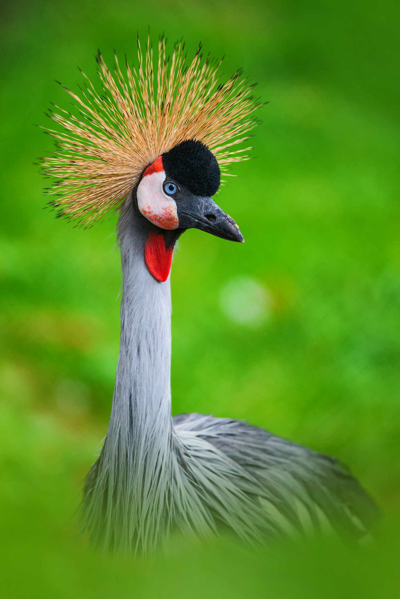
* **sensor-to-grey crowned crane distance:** 73.9 centimetres.
